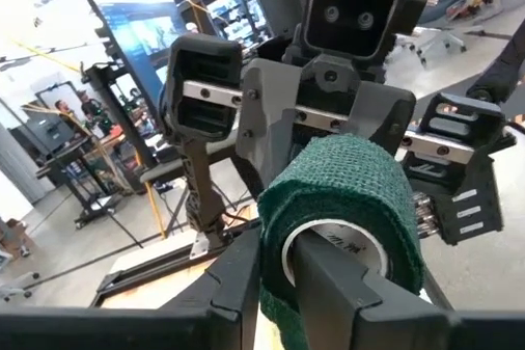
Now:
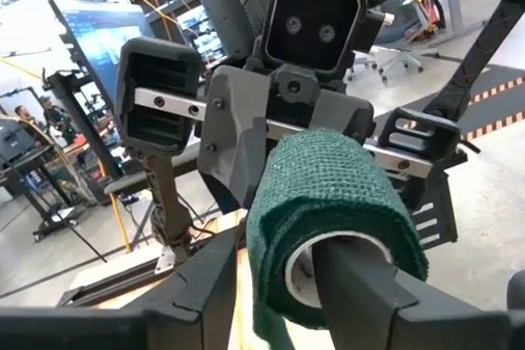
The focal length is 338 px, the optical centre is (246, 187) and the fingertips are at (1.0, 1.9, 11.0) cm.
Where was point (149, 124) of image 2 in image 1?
[198, 113]
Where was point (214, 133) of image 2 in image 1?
[250, 121]
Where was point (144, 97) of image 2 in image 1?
[191, 89]
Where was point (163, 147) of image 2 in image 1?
[209, 134]
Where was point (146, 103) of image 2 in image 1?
[194, 94]
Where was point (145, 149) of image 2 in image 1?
[194, 135]
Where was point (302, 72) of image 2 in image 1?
[338, 61]
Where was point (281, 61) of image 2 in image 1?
[320, 49]
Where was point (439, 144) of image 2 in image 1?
[482, 129]
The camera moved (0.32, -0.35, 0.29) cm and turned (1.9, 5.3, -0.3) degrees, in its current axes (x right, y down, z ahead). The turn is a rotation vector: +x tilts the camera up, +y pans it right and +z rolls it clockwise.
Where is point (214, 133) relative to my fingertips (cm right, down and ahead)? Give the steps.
Same point in image 1: (250, 121)
Lens distortion: small
Without the rotation = (250, 121) rotated by (-1.9, -5.3, 0.3) degrees = (219, 132)
Shift in x = 219 - 214 = 5 px, too small to triangulate
Depth ≈ 17.8 cm
Right of the camera = (x - centre x) × depth / focal length = (214 - 246) × 17.8 / 338 = -1.7 cm
Down from the camera = (y - centre y) × depth / focal length = (133 - 187) × 17.8 / 338 = -2.8 cm
Offset = (right, down, depth) - fingertips = (-1.7, -2.8, 17.8) - (1.0, 1.9, 11.0) = (-2.7, -4.7, 6.8) cm
Between the fingers? no
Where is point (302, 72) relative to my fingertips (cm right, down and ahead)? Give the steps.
Same point in image 1: (338, 61)
Lens distortion: small
Without the rotation = (338, 61) rotated by (-1.9, -5.3, 0.3) degrees = (305, 76)
Shift in y = 76 - 72 = 4 px, too small to triangulate
Depth ≈ 18.9 cm
Right of the camera = (x - centre x) × depth / focal length = (302 - 246) × 18.9 / 338 = 3.1 cm
Down from the camera = (y - centre y) × depth / focal length = (72 - 187) × 18.9 / 338 = -6.4 cm
Offset = (right, down, depth) - fingertips = (3.1, -6.4, 18.9) - (1.0, 1.9, 11.0) = (2.1, -8.3, 7.9) cm
Between the fingers? no
